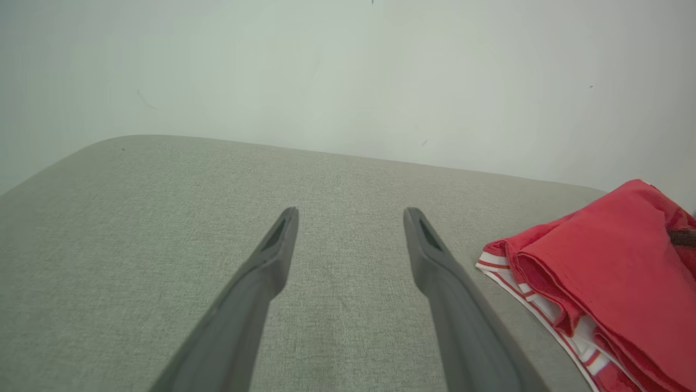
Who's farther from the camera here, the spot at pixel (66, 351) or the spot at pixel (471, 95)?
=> The spot at pixel (471, 95).
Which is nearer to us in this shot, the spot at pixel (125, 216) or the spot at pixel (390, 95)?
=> The spot at pixel (125, 216).
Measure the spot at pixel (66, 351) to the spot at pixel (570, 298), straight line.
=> 35 centimeters.
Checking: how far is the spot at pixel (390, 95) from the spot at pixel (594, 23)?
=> 46 centimeters.
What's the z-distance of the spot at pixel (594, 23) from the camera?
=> 51 centimeters.
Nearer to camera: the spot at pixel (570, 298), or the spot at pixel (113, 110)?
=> The spot at pixel (570, 298).
